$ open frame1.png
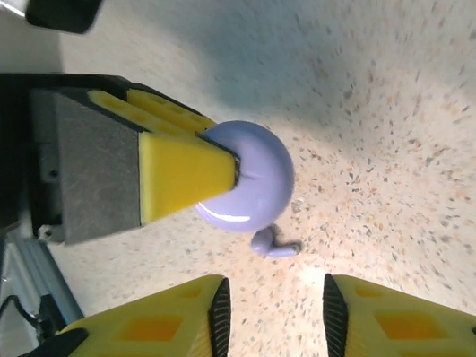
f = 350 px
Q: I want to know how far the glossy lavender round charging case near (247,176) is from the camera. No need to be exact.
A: 14 centimeters
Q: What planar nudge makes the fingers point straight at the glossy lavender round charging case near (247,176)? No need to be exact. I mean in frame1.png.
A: Left by 1 centimeter; up by 0 centimeters
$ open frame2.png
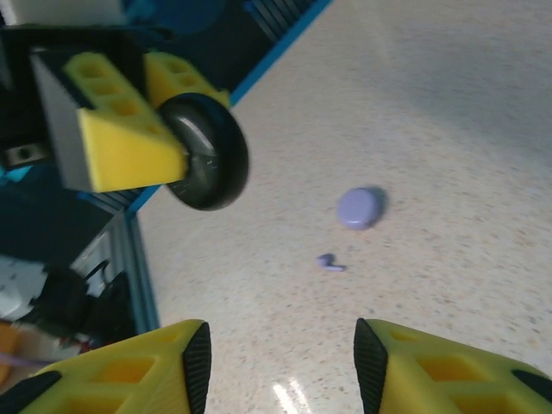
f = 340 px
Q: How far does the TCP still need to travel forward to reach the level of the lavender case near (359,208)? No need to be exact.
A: 26 centimeters
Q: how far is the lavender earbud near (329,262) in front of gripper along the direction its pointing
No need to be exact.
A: 24 centimeters
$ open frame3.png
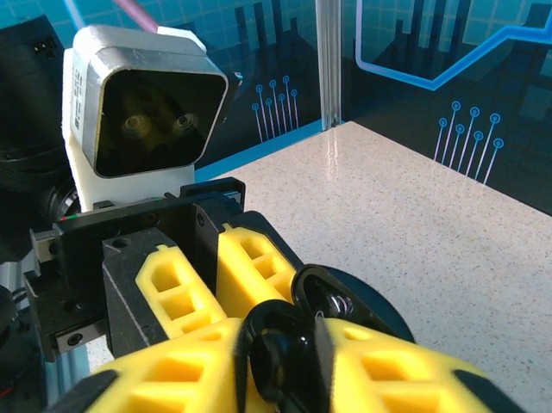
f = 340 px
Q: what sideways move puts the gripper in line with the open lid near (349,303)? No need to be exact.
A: Right by 2 centimeters
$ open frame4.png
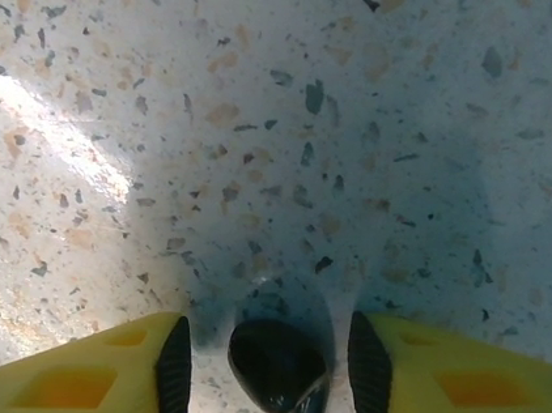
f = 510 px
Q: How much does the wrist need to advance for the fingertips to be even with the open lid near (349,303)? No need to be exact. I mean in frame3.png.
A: 1 centimeter
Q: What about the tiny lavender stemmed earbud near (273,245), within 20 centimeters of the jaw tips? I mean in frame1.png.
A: Yes
